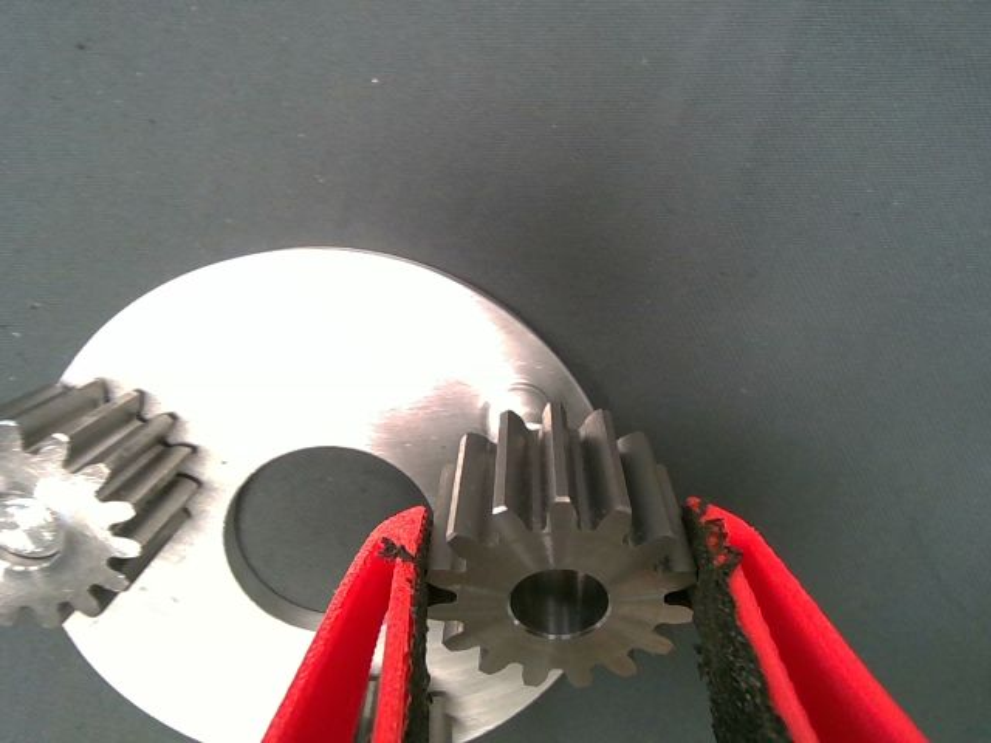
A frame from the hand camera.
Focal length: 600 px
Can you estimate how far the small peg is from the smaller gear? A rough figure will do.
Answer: 0.05 m
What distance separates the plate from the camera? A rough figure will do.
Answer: 0.13 m
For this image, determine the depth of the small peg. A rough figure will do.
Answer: 0.13 m
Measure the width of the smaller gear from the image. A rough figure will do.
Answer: 0.04 m
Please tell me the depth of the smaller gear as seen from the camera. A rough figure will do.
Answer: 0.08 m
